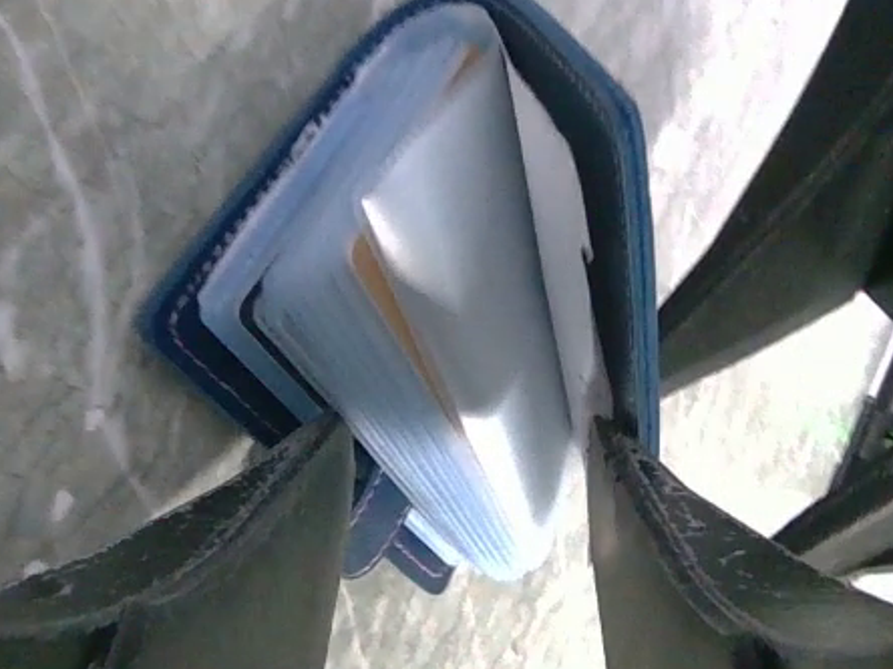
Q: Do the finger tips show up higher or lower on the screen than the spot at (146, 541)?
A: Higher.
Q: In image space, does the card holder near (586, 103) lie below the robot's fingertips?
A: No.
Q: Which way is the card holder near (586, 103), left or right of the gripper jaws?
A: Right.
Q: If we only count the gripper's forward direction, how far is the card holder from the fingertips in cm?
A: 3 cm.
